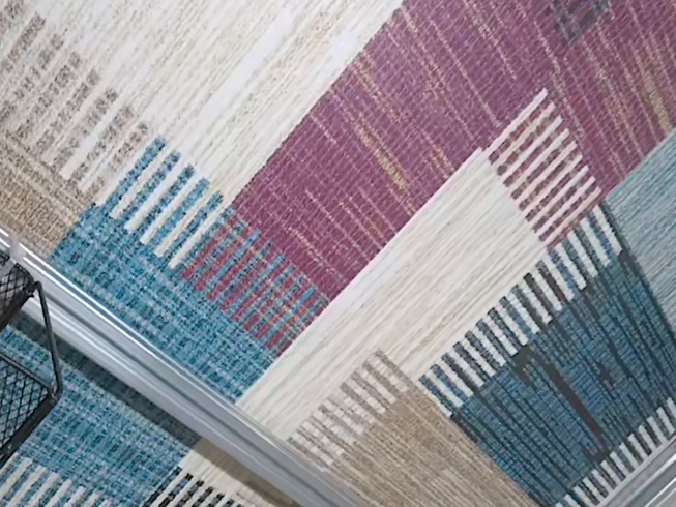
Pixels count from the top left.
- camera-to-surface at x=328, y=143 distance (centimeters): 54
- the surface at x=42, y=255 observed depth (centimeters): 46
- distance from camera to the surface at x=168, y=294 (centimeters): 52
